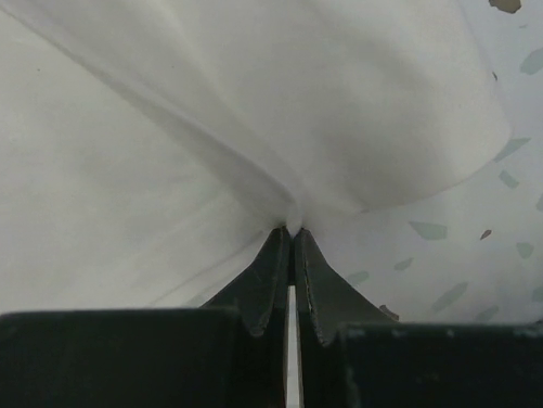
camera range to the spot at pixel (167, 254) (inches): 6
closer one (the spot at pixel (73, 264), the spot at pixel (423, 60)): spot at pixel (423, 60)
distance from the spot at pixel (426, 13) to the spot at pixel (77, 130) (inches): 4
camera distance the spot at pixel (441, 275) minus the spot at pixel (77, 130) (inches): 2
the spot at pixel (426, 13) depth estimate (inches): 5
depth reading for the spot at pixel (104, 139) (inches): 5
